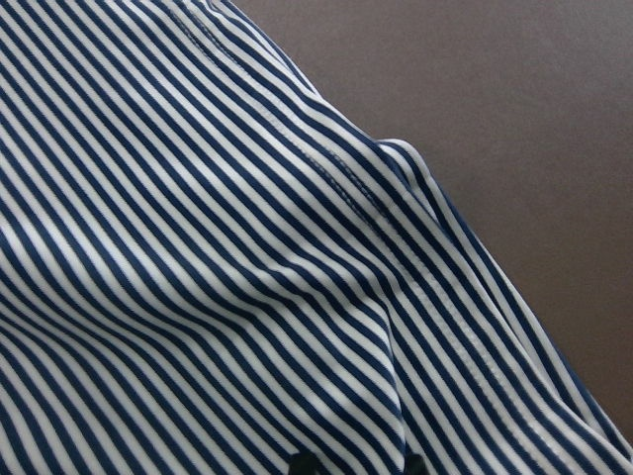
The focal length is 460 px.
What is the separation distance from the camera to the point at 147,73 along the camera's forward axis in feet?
0.607

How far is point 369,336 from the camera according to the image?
0.505ft

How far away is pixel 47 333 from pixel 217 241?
0.219 ft

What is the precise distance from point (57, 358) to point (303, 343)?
8.6cm

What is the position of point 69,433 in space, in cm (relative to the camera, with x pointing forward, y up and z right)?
(14.9, -6.5, -8.1)

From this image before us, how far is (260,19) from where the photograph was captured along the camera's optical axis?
20.5 cm

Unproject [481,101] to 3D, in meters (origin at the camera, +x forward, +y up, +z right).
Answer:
(0.189, 0.056, 0.068)

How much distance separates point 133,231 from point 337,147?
79 millimetres

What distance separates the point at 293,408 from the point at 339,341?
0.085 feet

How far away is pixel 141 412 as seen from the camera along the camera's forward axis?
0.152 metres

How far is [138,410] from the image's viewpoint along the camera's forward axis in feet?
0.499

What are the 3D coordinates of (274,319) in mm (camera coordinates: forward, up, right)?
(158, -29, -15)

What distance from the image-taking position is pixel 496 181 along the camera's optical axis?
179 mm

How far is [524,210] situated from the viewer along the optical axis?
6.92 inches

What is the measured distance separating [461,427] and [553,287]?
61 mm

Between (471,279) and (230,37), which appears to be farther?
(230,37)

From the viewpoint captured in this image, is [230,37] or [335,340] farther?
[230,37]

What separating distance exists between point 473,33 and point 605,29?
2.26 inches

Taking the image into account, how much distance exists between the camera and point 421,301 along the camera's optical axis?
0.161 m

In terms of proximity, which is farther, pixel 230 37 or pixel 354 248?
pixel 230 37

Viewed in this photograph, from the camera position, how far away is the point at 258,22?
20.4cm
